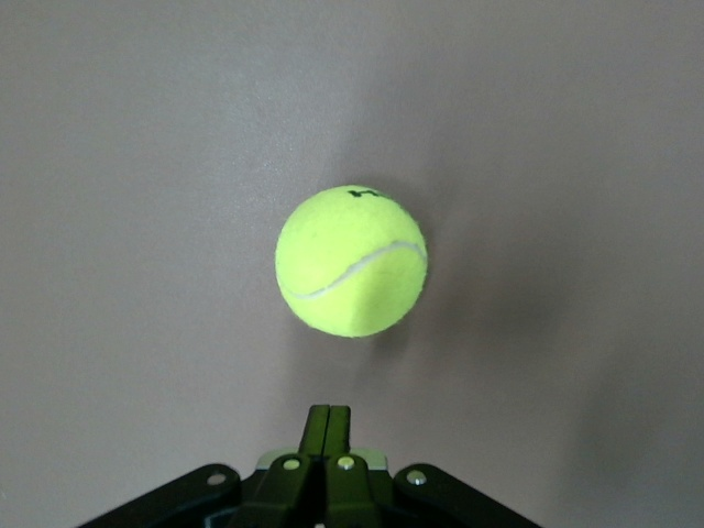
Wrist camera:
**What's the depth to the yellow-green tennis ball @ [352, 260]? No need to be exact.**
14 centimeters

**How far is the spot at pixel [363, 304] from me, looking through this camera? No need to be exact.**
15 centimeters

**Please tell me the depth of the spot at pixel [231, 496] as seen from the camera. No need to be exact.**
11 centimeters

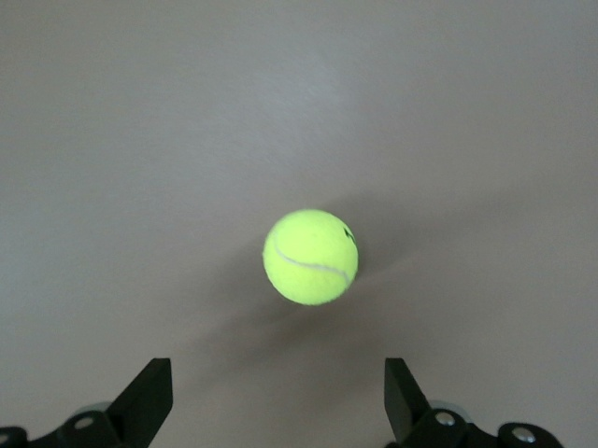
**What's the depth to the ball @ [310, 257]? No need to be exact.**
21 centimeters

**How far is the spot at pixel [487, 114] from me, looking through this camera? No need to be exact.**
24 centimeters

**Please tell me the depth of the spot at pixel [420, 135] as seen from the camera. No need to be exact.**
25 centimeters

